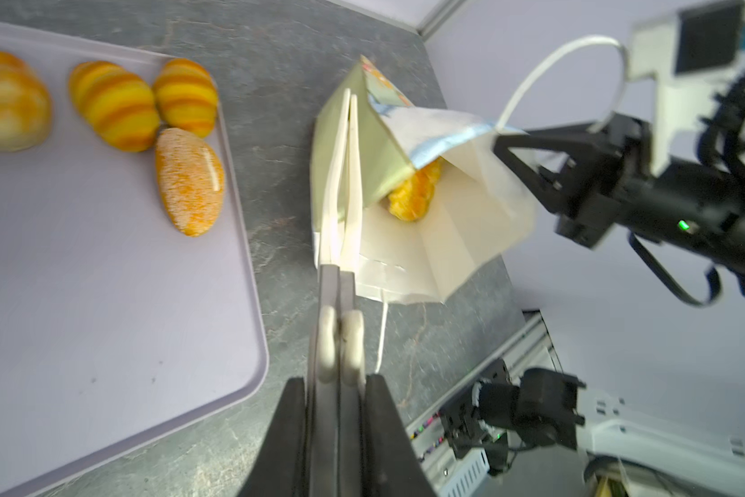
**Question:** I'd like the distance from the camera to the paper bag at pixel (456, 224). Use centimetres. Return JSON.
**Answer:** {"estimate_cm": 40.6}

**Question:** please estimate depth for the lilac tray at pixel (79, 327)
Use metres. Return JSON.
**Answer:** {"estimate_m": 0.264}

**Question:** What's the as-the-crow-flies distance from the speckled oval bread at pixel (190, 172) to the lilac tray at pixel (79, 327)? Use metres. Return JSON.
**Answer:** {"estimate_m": 0.159}

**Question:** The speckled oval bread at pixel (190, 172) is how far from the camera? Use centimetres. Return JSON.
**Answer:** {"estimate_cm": 30.5}

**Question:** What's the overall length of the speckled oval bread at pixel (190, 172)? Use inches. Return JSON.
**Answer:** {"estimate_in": 4.1}

